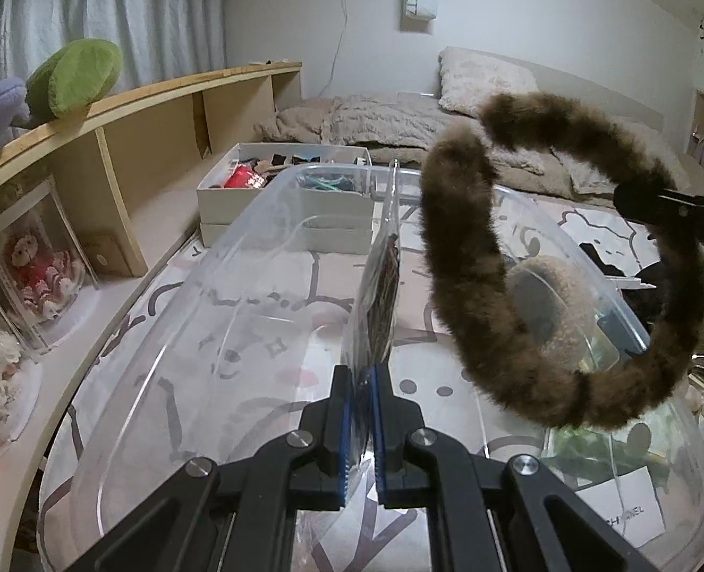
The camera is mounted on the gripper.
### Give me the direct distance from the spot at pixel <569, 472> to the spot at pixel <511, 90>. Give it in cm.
~108.9 cm

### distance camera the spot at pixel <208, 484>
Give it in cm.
~6.1 cm

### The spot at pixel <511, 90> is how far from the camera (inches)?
~33.6 in

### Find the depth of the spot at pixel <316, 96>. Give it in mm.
~1173 mm

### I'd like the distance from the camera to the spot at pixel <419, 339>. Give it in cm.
~42.3 cm

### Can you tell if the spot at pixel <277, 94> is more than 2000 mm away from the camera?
no

